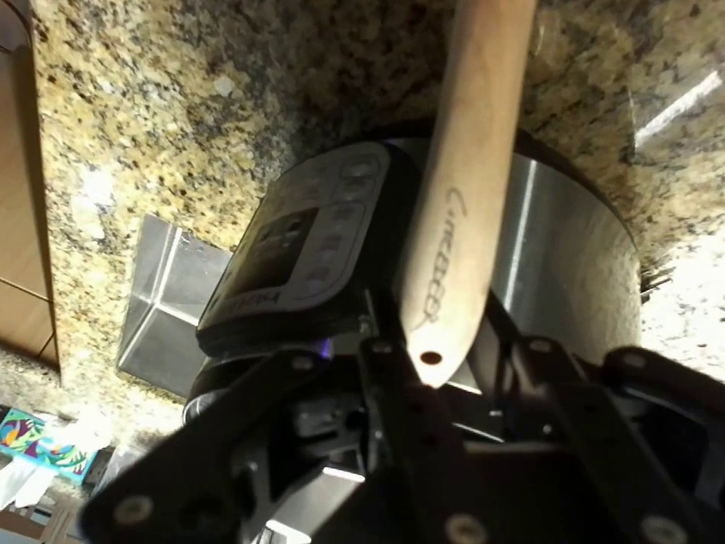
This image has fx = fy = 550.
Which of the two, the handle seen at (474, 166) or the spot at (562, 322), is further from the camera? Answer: the spot at (562, 322)
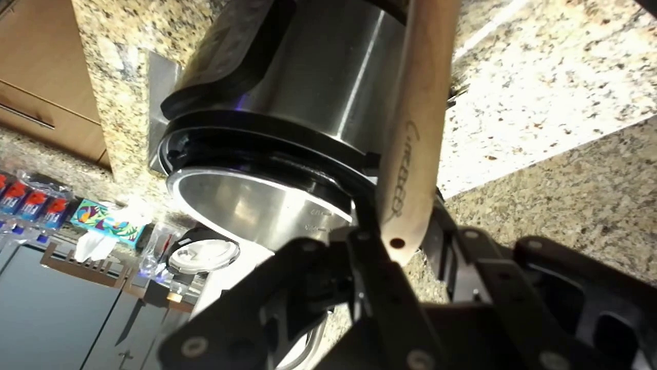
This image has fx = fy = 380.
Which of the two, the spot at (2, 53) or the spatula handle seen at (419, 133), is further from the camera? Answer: the spot at (2, 53)
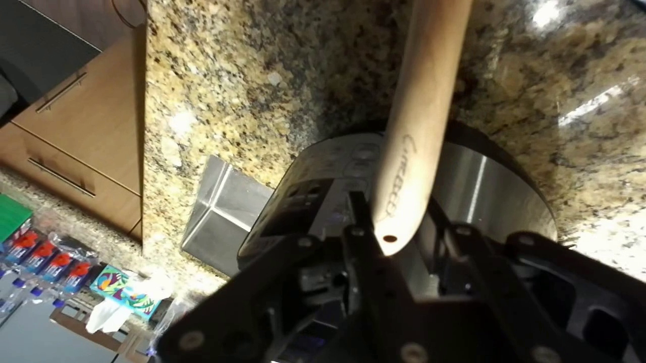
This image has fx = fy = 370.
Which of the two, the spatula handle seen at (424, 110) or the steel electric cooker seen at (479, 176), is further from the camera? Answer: the steel electric cooker
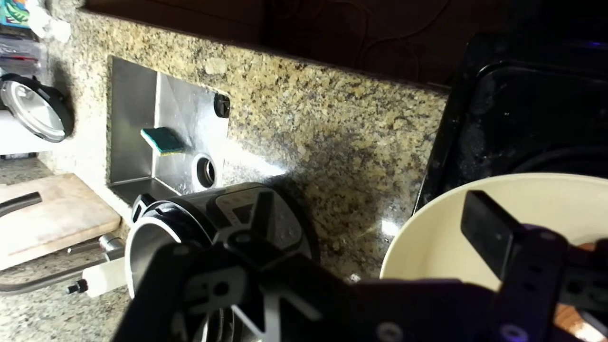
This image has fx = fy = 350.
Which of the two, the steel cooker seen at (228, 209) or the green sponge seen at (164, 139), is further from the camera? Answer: the green sponge
